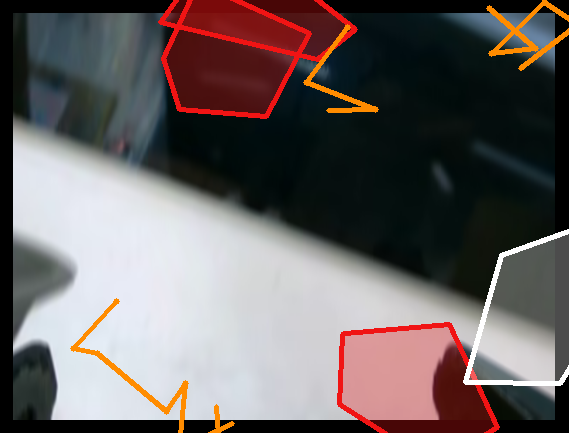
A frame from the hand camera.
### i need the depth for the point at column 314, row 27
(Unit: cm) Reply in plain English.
The point at column 314, row 27 sits about 69 cm away.

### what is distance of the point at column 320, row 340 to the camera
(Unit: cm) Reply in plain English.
69 cm.

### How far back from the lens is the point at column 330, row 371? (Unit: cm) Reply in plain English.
Around 70 cm.

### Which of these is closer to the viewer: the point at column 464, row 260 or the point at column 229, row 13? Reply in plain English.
That's the point at column 229, row 13.

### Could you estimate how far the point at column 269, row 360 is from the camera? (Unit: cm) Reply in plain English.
It's roughly 68 cm from the lens.

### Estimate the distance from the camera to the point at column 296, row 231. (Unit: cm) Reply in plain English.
Looks like 70 cm.

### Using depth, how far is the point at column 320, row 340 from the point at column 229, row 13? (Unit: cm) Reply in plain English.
About 50 cm, straight-line.

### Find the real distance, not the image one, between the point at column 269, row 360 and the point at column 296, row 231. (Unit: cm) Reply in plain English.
Around 19 cm.

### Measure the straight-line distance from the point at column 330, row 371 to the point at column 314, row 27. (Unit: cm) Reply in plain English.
52 cm

